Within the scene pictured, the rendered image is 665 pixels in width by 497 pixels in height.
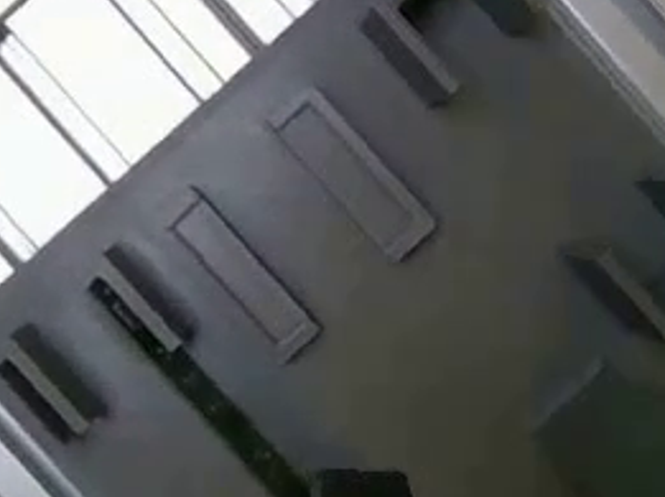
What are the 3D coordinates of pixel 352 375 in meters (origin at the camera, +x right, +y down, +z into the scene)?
(0.006, 0.039, 0.314)

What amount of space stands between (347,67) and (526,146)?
2.38 inches

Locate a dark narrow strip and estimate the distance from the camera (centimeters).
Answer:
(225,416), 31.3 centimeters

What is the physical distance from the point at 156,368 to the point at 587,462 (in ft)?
0.424

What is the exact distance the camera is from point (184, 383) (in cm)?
31.1

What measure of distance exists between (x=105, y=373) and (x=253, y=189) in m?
0.073

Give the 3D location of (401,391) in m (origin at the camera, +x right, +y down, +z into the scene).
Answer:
(0.021, 0.044, 0.316)

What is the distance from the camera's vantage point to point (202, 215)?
0.301 meters

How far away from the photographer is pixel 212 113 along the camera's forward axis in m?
0.308

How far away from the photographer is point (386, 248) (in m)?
0.306

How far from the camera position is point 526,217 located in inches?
12.38

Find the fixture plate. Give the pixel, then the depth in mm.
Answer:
(490, 284), 315 mm

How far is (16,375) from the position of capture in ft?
0.953

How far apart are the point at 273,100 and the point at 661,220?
0.126m

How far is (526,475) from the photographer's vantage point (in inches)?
12.59

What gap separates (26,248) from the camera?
1.035 feet
